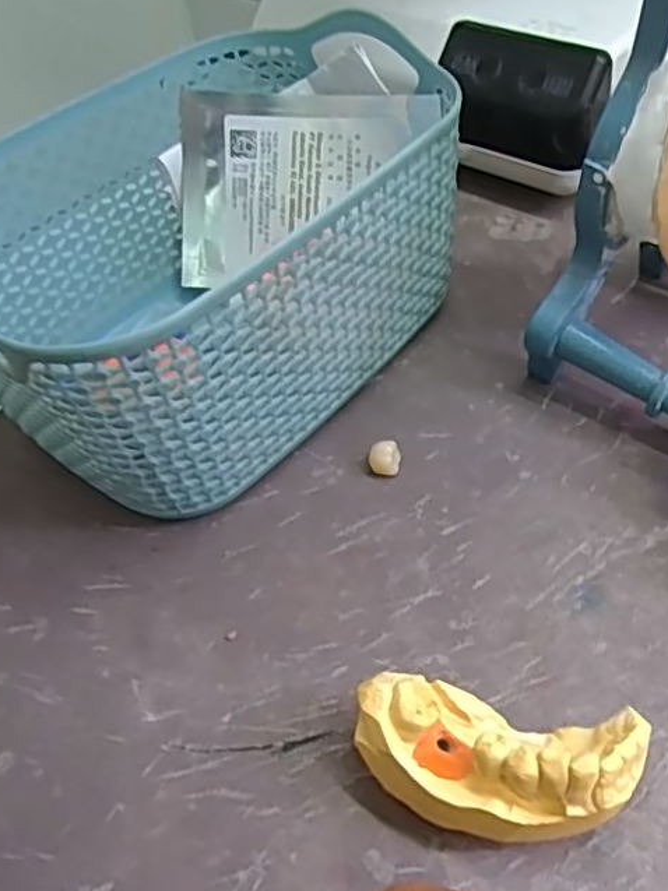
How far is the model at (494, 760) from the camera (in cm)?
17.6
